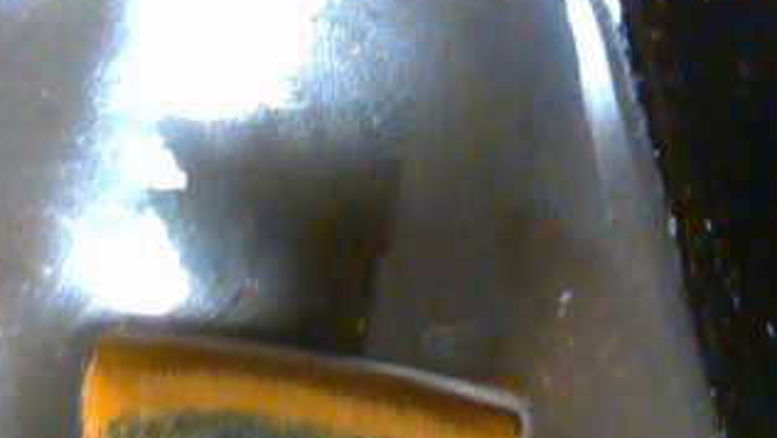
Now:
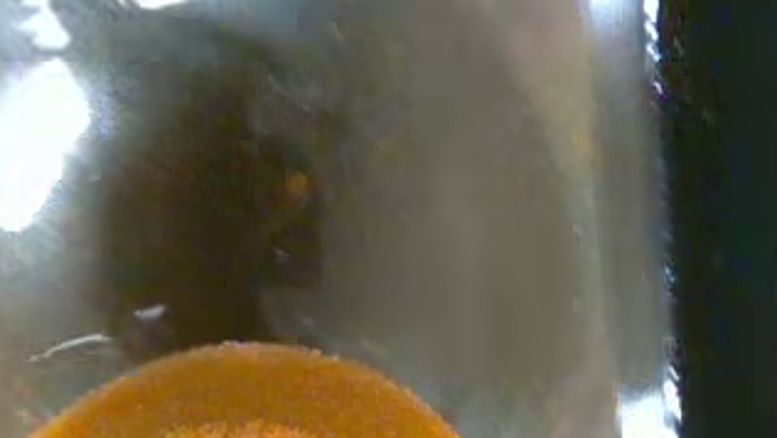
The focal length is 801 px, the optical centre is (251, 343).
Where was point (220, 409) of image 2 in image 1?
moved
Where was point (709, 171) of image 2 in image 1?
out of view
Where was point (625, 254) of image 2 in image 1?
out of view
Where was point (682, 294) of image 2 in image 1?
out of view
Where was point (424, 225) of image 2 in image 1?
out of view
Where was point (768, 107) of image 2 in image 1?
out of view
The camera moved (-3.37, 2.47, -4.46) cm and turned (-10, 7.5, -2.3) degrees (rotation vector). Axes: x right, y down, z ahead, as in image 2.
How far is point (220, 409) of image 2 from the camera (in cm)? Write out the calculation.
In image 1: it moved, so can't triangulate
Depth ≈ 7.8 cm
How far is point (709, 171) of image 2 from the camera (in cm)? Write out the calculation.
In image 1: out of view, so can't triangulate
Depth ≈ 14.5 cm
